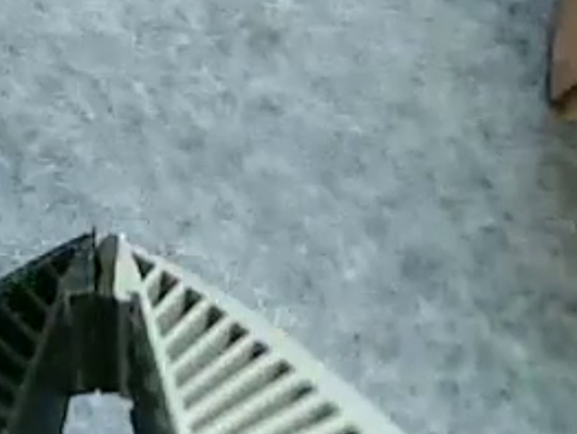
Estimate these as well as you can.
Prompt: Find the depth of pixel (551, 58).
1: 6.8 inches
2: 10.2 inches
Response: 1

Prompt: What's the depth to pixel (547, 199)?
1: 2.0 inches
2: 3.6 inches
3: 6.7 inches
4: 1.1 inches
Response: 3

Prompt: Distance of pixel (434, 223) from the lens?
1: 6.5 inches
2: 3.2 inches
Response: 1

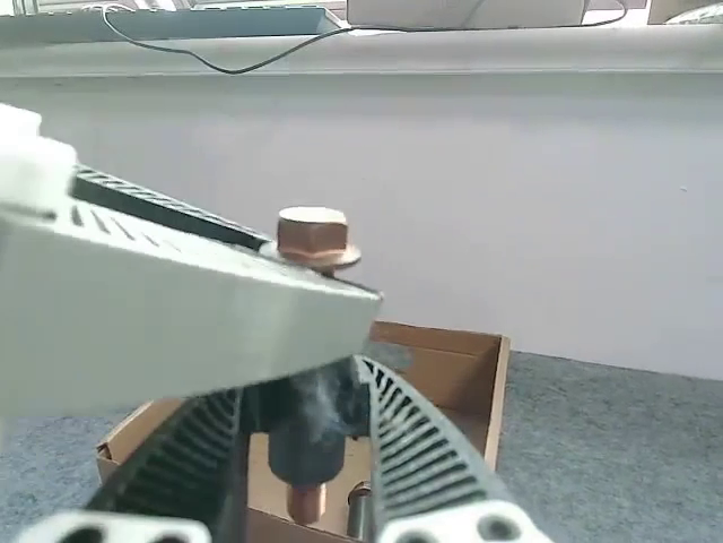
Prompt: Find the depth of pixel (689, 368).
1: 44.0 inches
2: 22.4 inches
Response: 2

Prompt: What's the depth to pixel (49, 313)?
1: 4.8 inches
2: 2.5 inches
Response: 2

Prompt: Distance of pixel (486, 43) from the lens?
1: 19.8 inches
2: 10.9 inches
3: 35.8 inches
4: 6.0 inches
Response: 1

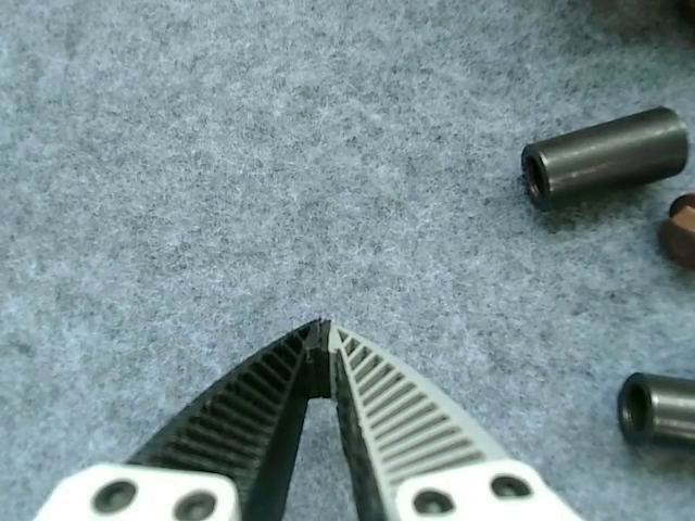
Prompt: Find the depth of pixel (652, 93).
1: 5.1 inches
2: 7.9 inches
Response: 1

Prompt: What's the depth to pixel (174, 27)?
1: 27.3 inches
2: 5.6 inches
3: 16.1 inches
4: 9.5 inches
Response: 2

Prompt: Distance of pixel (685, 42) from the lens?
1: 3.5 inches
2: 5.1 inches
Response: 2

